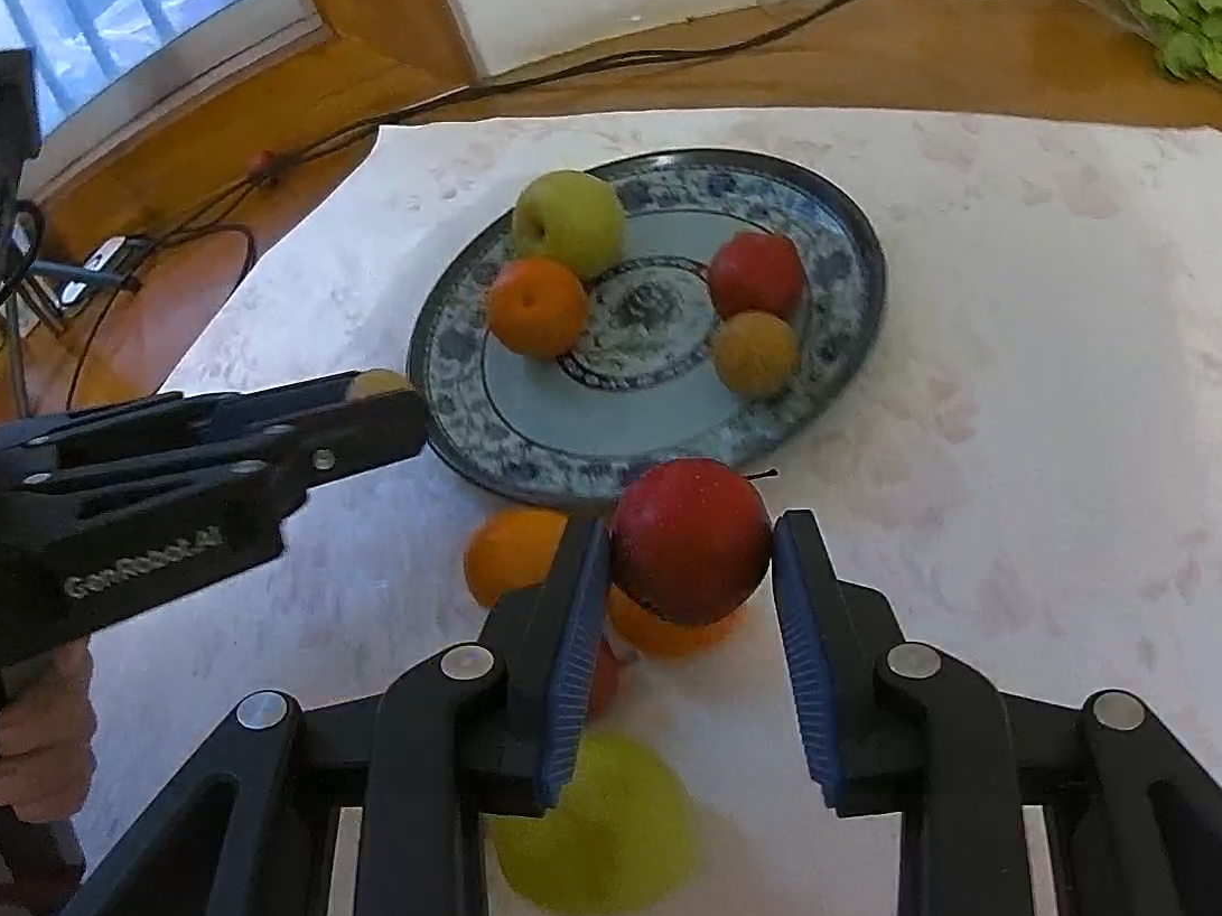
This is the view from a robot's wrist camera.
**Question:** If the photo is trimmed a little at a time from the bottom, which of the green apple near 566,216 or the red apple near 690,530 gets cut off first?
**Answer:** the red apple

**Question:** Which of the orange near 534,297 or the red apple near 690,530 sits with a smaller gap to the image's lower border?
**Answer:** the red apple

**Question:** Moving straight at a fixed speed, which of the red apple near 690,530 or the orange near 534,297 would take the camera more seconds to touch?
**Answer:** the orange

**Question:** If the red apple near 690,530 gets picked up only if it is not closer to the camera than the green apple near 566,216, does the red apple near 690,530 get picked up?
**Answer:** no

